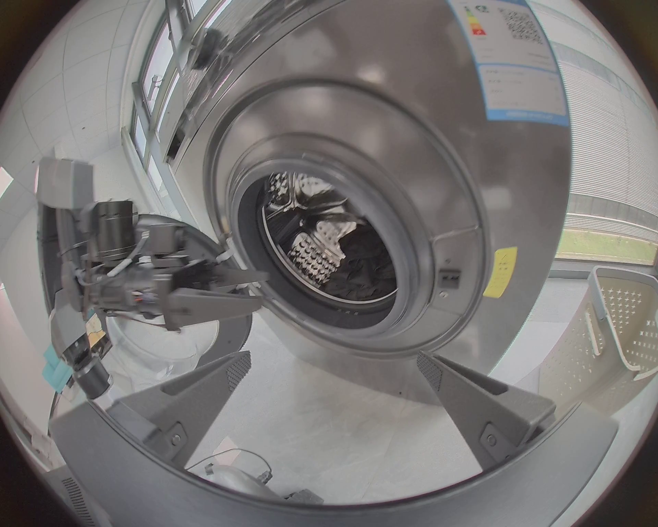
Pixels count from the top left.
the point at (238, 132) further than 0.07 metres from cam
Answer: yes
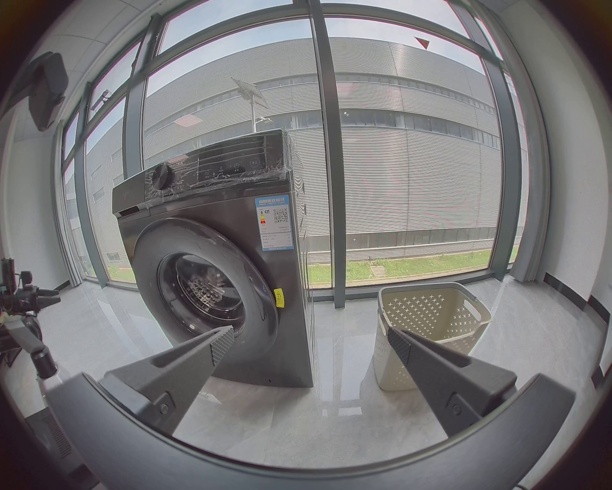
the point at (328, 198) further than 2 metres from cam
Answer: no
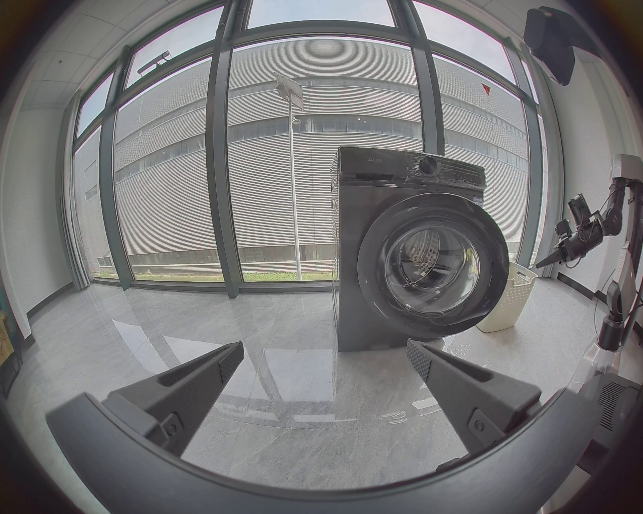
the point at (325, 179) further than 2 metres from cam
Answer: no
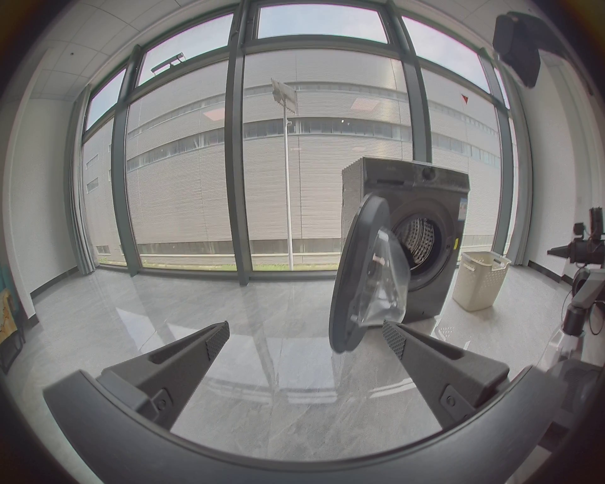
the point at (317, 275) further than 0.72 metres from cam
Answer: yes
